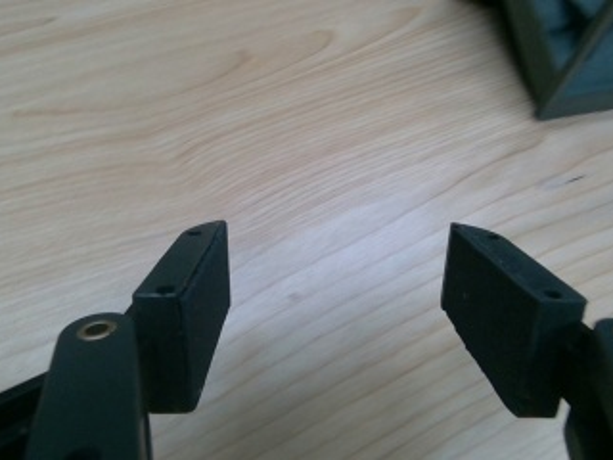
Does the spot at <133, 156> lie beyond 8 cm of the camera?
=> Yes
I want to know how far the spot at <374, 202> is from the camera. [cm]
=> 15.3 cm
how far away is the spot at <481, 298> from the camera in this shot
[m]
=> 0.085 m
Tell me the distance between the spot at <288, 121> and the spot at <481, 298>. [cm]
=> 11.1 cm
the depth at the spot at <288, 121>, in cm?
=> 16.9 cm
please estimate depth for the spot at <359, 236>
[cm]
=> 14.5 cm
